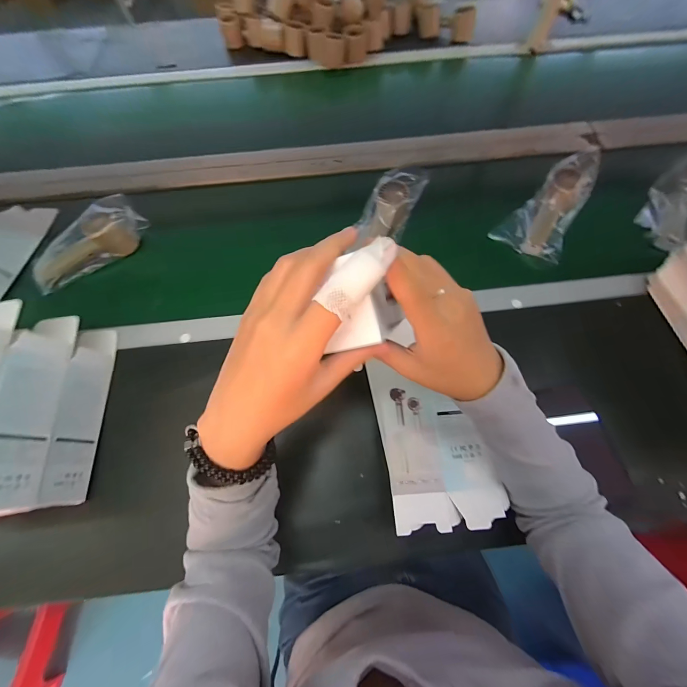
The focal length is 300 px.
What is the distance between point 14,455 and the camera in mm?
304

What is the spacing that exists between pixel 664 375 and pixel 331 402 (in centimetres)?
48.6

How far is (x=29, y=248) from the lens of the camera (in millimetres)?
537

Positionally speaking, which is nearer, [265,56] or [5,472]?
[5,472]

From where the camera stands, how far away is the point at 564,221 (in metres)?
0.513

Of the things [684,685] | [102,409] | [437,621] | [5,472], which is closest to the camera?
[684,685]

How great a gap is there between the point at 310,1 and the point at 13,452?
1064mm

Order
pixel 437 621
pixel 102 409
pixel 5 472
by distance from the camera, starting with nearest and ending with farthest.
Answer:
pixel 5 472
pixel 437 621
pixel 102 409

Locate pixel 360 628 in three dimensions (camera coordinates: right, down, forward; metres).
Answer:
(0.021, 0.349, 0.365)

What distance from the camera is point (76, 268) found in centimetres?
49.8

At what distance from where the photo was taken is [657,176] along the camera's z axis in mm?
531

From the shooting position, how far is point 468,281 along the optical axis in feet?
2.119

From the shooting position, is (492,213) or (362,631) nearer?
(362,631)

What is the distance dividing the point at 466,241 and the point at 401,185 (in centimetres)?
20.8

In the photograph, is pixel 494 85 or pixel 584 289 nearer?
pixel 584 289

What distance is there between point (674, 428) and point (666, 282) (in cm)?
20.2

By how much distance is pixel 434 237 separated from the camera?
66.5cm

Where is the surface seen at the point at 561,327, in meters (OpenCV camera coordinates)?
(0.367, -0.027, 0.502)

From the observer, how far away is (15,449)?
12.05 inches

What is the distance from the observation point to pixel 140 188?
2.018 ft

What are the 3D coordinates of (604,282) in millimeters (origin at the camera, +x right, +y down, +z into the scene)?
(430, -101, 490)

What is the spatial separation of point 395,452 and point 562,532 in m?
0.161

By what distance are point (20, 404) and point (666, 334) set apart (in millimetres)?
846
